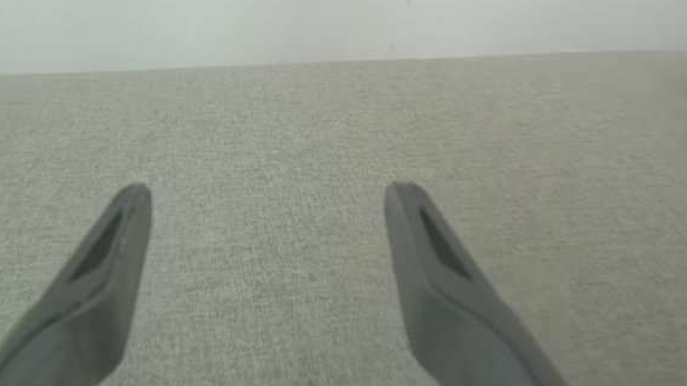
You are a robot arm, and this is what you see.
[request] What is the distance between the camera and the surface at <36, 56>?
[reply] 49.0 cm
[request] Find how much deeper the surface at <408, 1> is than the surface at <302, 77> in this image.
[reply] 19.8 cm
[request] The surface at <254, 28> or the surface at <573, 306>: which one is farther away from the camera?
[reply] the surface at <254, 28>
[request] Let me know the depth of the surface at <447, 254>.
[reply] 9.6 cm
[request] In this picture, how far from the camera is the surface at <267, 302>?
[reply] 19.5 cm
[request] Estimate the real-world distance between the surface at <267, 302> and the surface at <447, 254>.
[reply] 11.1 cm
